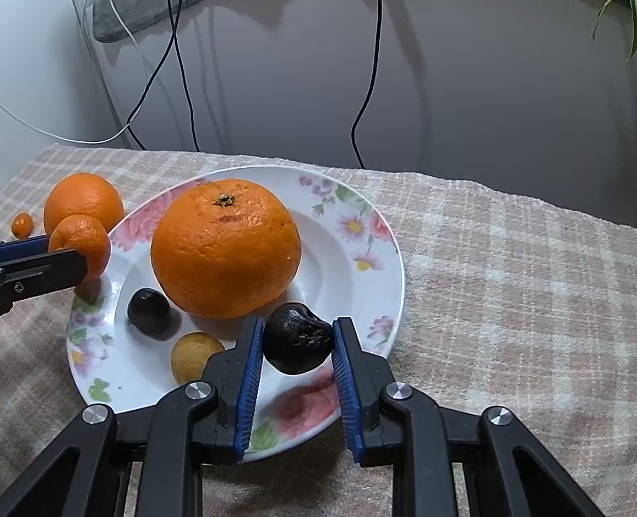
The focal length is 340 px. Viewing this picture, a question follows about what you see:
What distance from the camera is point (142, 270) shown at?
0.188 meters

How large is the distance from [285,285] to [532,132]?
0.338 meters

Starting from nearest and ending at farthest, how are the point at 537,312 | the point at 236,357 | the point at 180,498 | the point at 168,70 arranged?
the point at 180,498 → the point at 236,357 → the point at 537,312 → the point at 168,70

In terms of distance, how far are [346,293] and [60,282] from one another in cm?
14.0

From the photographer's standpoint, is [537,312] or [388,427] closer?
[388,427]

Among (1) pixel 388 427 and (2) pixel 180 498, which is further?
(1) pixel 388 427

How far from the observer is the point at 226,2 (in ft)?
1.022

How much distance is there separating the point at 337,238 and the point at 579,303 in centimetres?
15.7

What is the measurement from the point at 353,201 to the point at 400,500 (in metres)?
0.156

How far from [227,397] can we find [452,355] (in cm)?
12.0

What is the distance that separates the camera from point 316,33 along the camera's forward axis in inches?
12.52

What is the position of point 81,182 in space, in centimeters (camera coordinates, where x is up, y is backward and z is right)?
(5.1, -18.9, -16.4)

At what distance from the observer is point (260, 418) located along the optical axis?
12.2cm

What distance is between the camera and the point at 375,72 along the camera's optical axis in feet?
1.095

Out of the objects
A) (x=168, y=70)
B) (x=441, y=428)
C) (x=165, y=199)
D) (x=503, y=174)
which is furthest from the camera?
(x=168, y=70)

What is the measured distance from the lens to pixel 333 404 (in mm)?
117

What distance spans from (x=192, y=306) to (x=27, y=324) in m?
0.164

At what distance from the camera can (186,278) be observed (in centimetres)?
14.0

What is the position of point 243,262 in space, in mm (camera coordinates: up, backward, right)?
(-2, -139, -31)

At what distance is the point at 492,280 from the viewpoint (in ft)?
0.596

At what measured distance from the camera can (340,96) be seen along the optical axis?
1.220 feet

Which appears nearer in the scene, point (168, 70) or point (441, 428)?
point (441, 428)

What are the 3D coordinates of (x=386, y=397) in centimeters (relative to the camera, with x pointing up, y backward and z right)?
(-3.5, -7.9, 1.7)
